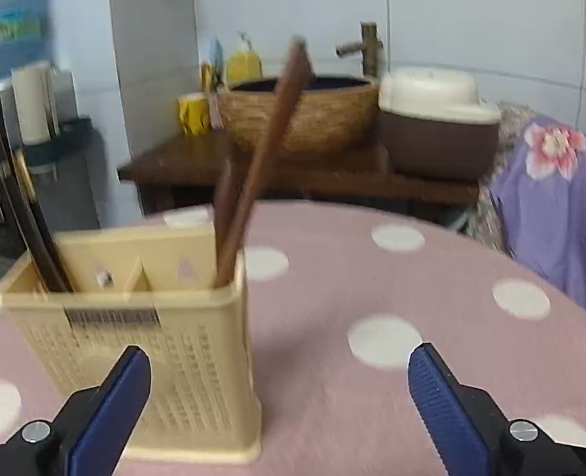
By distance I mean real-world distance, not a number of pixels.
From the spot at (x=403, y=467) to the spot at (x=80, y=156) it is 103.2 cm.
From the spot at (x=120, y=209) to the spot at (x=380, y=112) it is 72.5 cm.
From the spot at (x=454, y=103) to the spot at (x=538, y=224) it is 26.1 cm.
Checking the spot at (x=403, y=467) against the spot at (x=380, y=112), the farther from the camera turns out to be the spot at (x=380, y=112).
